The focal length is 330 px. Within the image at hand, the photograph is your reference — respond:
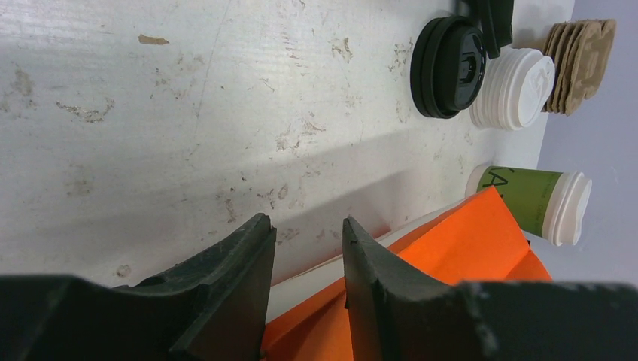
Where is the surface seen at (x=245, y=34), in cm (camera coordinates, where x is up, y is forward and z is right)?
(8.0, 17.2, -3.8)

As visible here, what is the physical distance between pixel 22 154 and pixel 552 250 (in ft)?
2.917

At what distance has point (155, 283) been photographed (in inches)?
2.85

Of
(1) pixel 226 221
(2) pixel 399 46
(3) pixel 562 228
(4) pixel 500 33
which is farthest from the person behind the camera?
(3) pixel 562 228

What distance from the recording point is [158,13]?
0.142m

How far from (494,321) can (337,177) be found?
0.721 feet

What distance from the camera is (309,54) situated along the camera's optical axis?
204 millimetres

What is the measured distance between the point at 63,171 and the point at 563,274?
0.894 metres

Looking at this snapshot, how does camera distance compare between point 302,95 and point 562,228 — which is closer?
point 302,95

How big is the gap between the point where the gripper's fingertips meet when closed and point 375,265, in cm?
6.6

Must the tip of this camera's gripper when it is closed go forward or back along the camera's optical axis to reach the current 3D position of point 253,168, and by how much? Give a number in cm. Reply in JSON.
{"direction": "forward", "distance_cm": 4.7}

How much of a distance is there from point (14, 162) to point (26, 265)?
4.3 centimetres

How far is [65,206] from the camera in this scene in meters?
0.136

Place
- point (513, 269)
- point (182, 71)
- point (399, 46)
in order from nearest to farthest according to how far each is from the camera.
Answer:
point (182, 71), point (513, 269), point (399, 46)

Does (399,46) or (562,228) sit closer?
(399,46)

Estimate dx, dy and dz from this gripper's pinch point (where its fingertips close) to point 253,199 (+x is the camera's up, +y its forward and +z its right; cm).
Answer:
(0.7, 5.2, -3.4)

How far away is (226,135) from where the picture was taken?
179 millimetres

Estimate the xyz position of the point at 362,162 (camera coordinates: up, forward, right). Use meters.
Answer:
(0.018, 0.266, 0.037)

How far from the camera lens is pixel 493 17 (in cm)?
28.3

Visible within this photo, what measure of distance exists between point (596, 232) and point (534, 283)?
32.73 inches

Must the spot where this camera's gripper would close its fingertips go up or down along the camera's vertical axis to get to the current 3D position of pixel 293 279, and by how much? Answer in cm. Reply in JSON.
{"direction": "down", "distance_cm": 4.3}

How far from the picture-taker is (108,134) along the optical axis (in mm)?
141

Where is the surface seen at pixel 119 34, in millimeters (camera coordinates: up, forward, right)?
(62, 134, -83)

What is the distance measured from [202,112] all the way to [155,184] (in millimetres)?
43

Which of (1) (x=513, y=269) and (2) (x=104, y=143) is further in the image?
(1) (x=513, y=269)

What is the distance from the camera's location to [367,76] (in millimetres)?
245

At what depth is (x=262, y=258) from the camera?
0.119m
